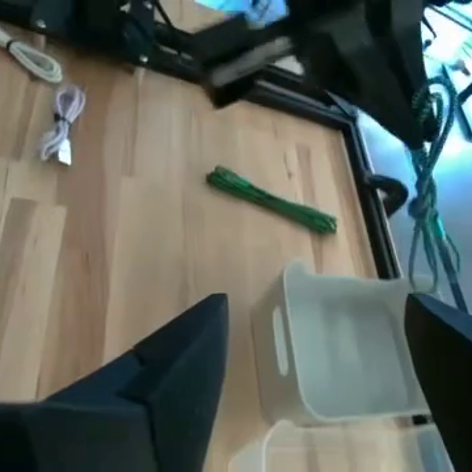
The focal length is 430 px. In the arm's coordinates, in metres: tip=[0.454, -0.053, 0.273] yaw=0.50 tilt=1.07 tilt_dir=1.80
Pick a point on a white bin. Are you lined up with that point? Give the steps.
White bin: at (332, 353)
Spot straight below the gripper: (127, 467)
Gap right in the image ≈ 0.183 m
Gap up in the image ≈ 0.121 m
Image right, in the arm's axes = (cos(yaw), sin(yaw)) = (cos(0.50), sin(0.50)) = (0.878, 0.479)
Image up, in the arm's axes = (-sin(yaw), cos(yaw)) = (-0.479, 0.878)
Move = gap right * image right + gap up * image up = 0.183 * (0.878, 0.479) + 0.121 * (-0.479, 0.878) = (0.103, 0.194) m
Target = tip + move = (0.454, -0.053) + (0.103, 0.194) = (0.557, 0.141) m
Distance to move = sqrt(0.103^2 + 0.194^2) = 0.220 m
Lined up (within 0.02 m)? 0.220 >= 0.02, so no
